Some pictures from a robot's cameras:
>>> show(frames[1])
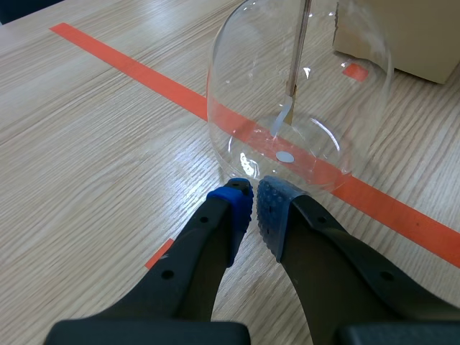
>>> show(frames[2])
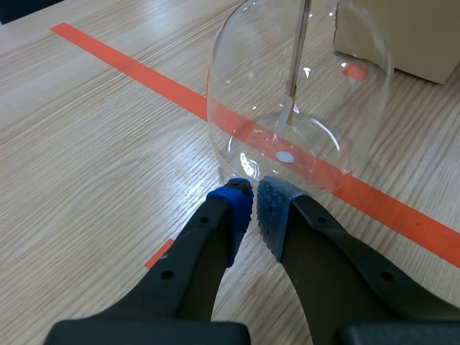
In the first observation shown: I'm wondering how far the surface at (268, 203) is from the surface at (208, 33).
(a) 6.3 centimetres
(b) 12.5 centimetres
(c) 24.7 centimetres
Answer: c
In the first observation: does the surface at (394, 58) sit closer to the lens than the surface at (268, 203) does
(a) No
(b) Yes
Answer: a
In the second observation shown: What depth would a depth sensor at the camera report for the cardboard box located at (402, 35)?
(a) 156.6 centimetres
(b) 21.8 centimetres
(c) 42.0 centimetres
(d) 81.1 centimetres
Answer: b
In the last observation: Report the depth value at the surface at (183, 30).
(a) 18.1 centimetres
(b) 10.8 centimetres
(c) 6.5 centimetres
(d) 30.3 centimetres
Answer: d
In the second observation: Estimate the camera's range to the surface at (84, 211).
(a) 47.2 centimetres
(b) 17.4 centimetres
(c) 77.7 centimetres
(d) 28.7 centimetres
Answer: b
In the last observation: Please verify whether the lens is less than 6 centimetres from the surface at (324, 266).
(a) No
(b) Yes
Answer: a
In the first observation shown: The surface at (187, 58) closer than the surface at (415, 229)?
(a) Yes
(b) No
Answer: b
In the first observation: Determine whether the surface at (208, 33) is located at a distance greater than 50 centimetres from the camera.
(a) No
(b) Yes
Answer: a
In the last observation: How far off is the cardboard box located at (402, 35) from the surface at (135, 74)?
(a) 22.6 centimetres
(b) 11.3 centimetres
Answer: a
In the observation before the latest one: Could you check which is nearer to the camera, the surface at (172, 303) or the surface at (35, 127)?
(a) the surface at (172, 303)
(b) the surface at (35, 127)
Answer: a
